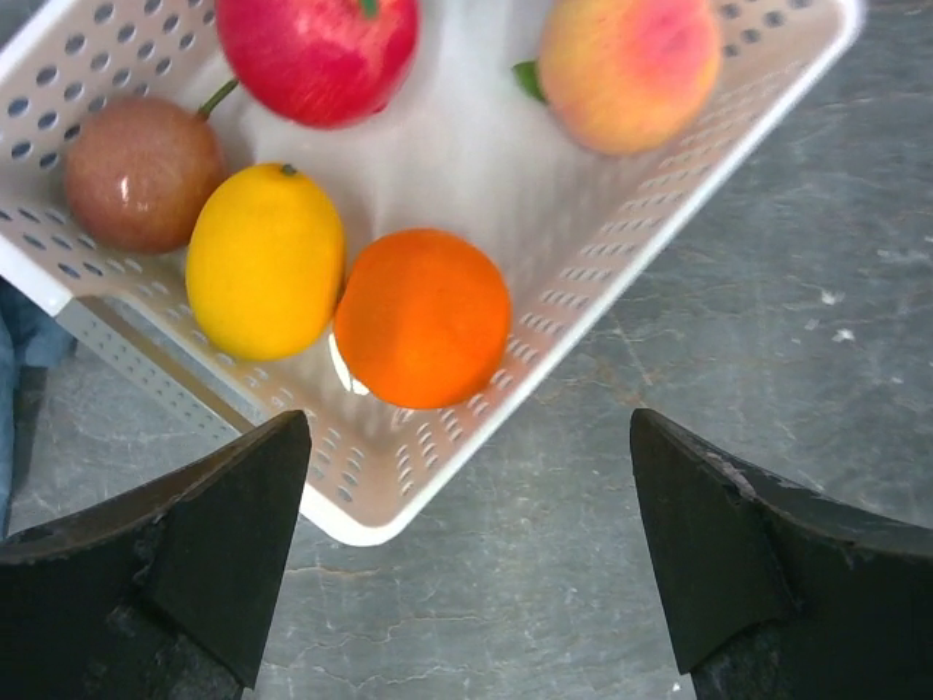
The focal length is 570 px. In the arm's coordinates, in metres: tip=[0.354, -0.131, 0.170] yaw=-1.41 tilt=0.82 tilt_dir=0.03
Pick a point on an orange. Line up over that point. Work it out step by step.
Orange: pixel (423, 320)
Going straight down, the gripper lands at: (440, 384)
Gap right in the image ≈ -0.007 m
Gap up in the image ≈ 0.025 m
Image right, in the arm's axes = (cos(yaw), sin(yaw)) = (cos(-1.41), sin(-1.41)) = (0.160, -0.987)
Image up, in the arm's axes = (-sin(yaw), cos(yaw)) = (0.987, 0.160)
Move = gap right · image right + gap up · image up = -0.007 · (0.160, -0.987) + 0.025 · (0.987, 0.160) = (0.024, 0.011) m
New position = tip + move = (0.354, -0.131) + (0.024, 0.011) = (0.378, -0.120) m
Distance to move = √(0.024² + 0.011²) = 0.026 m
Lined up already (within 0.02 m)? 0.026 ≥ 0.02, so no
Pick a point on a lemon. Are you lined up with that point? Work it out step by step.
Lemon: pixel (264, 269)
Going straight down, the gripper lands at: (440, 384)
Gap right in the image ≈ -0.066 m
Gap up in the image ≈ 0.044 m
Image right, in the arm's axes = (cos(yaw), sin(yaw)) = (cos(-1.41), sin(-1.41)) = (0.160, -0.987)
Image up, in the arm's axes = (-sin(yaw), cos(yaw)) = (0.987, 0.160)
Move = gap right · image right + gap up · image up = -0.066 · (0.160, -0.987) + 0.044 · (0.987, 0.160) = (0.033, 0.072) m
New position = tip + move = (0.354, -0.131) + (0.033, 0.072) = (0.387, -0.059) m
Distance to move = √(0.033² + 0.072²) = 0.079 m
Lined up (within 0.02 m)? 0.079 ≥ 0.02, so no
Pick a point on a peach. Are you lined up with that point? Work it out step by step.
Peach: pixel (627, 66)
Going straight down, the gripper lands at: (440, 384)
Gap right in the image ≈ 0.075 m
Gap up in the image ≈ 0.126 m
Image right, in the arm's axes = (cos(yaw), sin(yaw)) = (cos(-1.41), sin(-1.41)) = (0.160, -0.987)
Image up, in the arm's axes = (-sin(yaw), cos(yaw)) = (0.987, 0.160)
Move = gap right · image right + gap up · image up = 0.075 · (0.160, -0.987) + 0.126 · (0.987, 0.160) = (0.136, -0.054) m
New position = tip + move = (0.354, -0.131) + (0.136, -0.054) = (0.490, -0.185) m
Distance to move = √(0.136² + (-0.054)²) = 0.146 m
Lined up (within 0.02 m)? 0.146 ≥ 0.02, so no
